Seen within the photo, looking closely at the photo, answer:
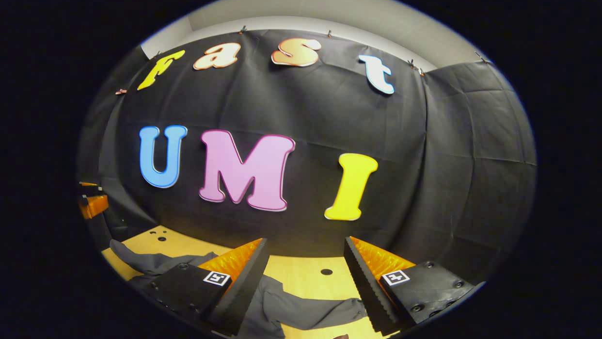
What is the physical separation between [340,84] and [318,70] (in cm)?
11.9

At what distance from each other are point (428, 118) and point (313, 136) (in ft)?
2.38

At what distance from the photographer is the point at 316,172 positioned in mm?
562

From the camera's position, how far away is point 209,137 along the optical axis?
0.49 metres

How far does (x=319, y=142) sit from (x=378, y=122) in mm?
296

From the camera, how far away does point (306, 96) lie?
21.50 inches

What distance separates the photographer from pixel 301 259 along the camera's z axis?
64.7 cm

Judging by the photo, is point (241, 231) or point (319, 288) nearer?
point (319, 288)

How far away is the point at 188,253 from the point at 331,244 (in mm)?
697

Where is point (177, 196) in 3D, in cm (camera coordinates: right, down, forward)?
(-55.3, 13.3, 52.1)

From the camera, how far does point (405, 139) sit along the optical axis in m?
0.62

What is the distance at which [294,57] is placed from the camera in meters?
0.54

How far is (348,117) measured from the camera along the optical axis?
570 mm

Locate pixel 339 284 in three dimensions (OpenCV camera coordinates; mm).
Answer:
(152, 517, 444)

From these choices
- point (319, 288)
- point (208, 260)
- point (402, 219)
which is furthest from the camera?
point (402, 219)

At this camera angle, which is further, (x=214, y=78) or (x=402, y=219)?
(x=402, y=219)

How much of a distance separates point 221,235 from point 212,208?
0.565 ft

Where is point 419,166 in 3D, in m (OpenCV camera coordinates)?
(0.612, -0.024, 0.636)

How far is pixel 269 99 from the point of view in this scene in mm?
531

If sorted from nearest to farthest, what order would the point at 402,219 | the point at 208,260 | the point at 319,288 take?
1. the point at 319,288
2. the point at 208,260
3. the point at 402,219

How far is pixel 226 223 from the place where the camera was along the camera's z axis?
0.57m

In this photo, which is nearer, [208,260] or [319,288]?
[319,288]

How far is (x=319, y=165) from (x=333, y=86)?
1.277 ft
